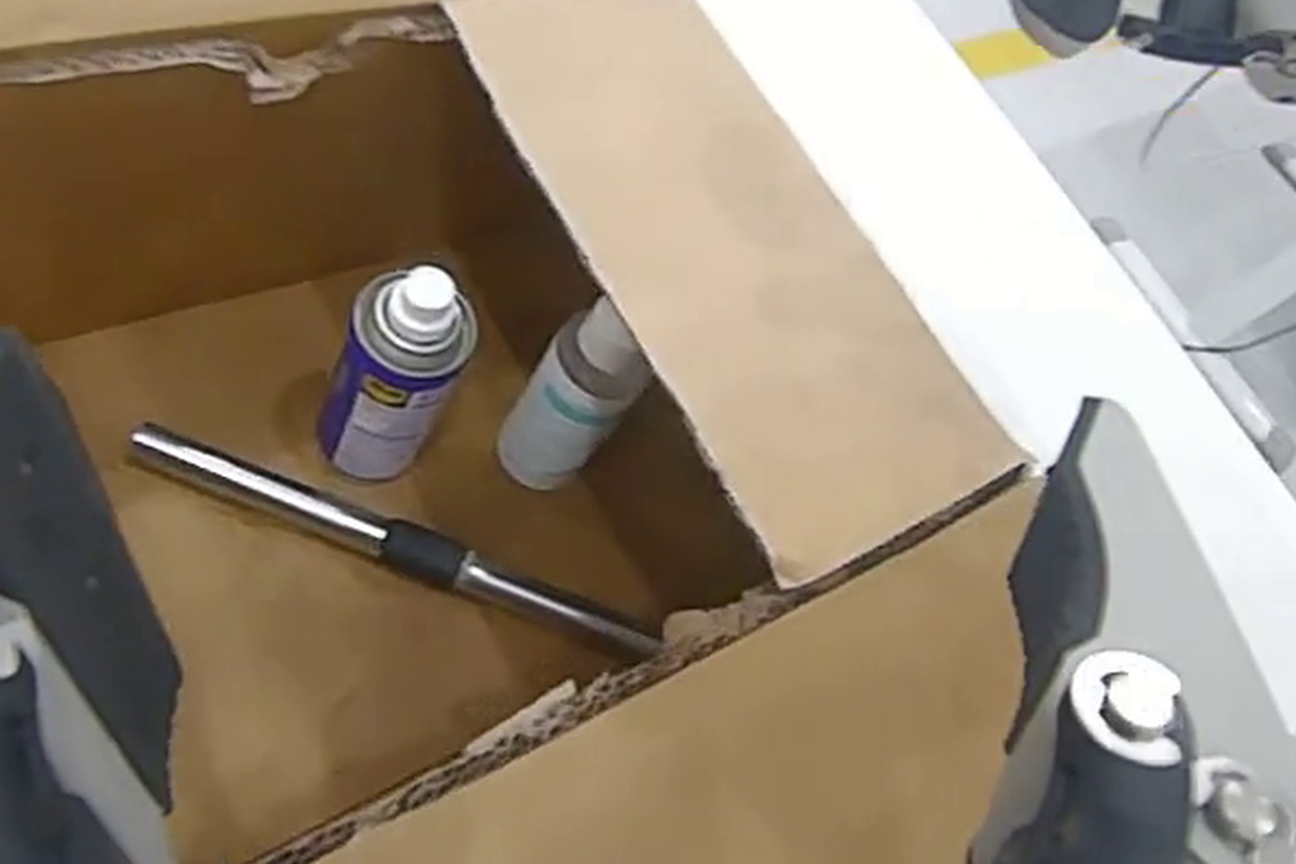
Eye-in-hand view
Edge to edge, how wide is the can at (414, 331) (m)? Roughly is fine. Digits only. 0.04
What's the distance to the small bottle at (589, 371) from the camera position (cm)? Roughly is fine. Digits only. 38
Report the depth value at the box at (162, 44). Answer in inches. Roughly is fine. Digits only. 13
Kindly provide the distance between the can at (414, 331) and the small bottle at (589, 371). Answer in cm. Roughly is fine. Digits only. 7
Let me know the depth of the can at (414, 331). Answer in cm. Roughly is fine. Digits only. 35
